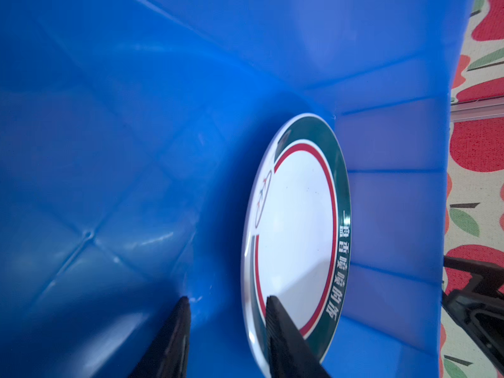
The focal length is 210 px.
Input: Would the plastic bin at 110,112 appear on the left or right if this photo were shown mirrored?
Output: right
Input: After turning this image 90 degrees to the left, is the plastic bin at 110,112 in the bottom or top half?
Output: bottom
